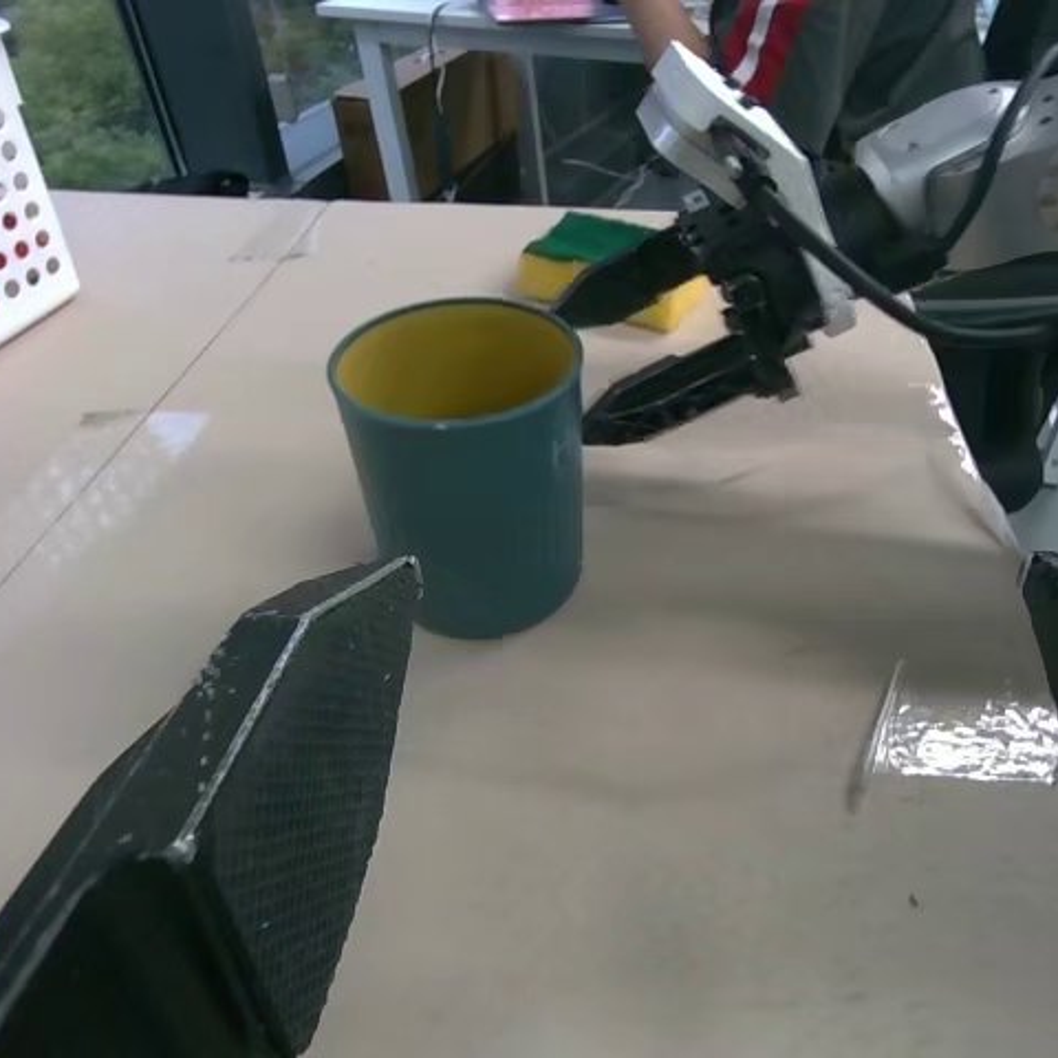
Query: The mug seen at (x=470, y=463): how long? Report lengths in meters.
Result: I'd put the mug seen at (x=470, y=463) at 0.115m.
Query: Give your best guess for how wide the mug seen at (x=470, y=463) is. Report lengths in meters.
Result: The mug seen at (x=470, y=463): about 0.073m.
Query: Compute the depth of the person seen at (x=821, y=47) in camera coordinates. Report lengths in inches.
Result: Maybe 32.0in.
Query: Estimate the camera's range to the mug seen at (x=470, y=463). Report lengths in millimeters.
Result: Its depth is about 259mm.
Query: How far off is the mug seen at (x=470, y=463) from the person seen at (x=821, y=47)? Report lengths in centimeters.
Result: Somewhere around 73.6cm.
